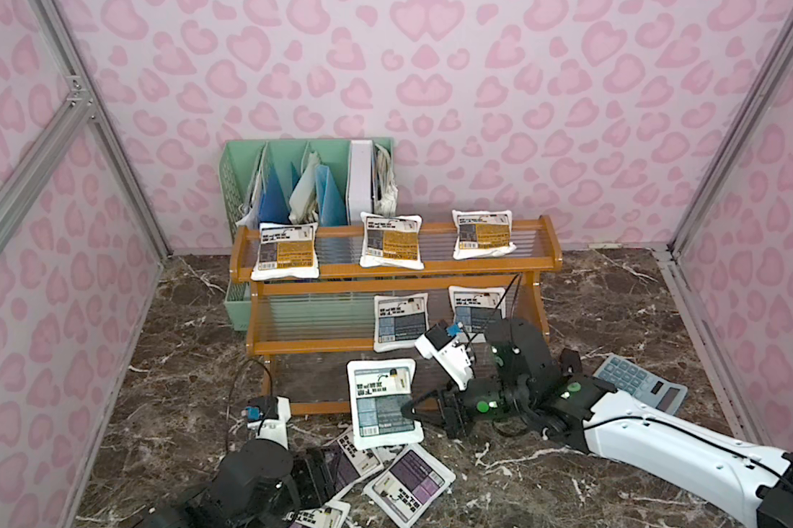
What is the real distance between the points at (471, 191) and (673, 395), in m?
0.558
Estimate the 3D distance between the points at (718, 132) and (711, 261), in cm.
27.5
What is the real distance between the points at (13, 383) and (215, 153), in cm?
53.2
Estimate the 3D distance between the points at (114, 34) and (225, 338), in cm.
57.1
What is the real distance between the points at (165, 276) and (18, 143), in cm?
43.5
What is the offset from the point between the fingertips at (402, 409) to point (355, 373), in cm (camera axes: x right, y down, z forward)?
-6.9, -5.0, 1.0
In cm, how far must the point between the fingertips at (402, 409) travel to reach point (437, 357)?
10.5
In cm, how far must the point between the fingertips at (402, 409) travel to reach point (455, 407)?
10.6
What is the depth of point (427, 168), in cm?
112.1
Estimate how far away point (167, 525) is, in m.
0.530
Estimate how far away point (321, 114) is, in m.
1.026
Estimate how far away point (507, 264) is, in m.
0.803
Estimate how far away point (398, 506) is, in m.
0.865
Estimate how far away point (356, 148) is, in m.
1.046
